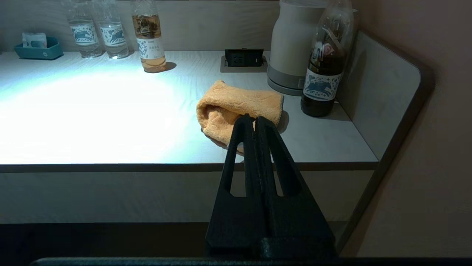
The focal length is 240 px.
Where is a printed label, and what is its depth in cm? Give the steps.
Pixel: (320, 88)
Edge pixels: (304, 83), (337, 87)
Size in the image = √((337 - 304)² + (87 - 83)²) = 33 px
Actual size ≈ 5.9 cm
Distance from the camera = focal length × actual size / size in the image = 240 × 5.9 / 33 = 42.9 cm
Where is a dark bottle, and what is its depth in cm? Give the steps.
Pixel: (332, 45)
Edge pixels: (310, 53), (346, 61)
Size in the image = √((346 - 310)² + (61 - 53)²) = 37 px
Actual size ≈ 6.2 cm
Distance from the camera = focal length × actual size / size in the image = 240 × 6.2 / 37 = 40.2 cm
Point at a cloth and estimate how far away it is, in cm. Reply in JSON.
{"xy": [228, 102], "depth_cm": 42.2}
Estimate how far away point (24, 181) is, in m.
0.394
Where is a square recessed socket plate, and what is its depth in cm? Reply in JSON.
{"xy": [225, 69], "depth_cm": 67.2}
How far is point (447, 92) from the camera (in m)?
0.289
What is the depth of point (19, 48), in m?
0.722
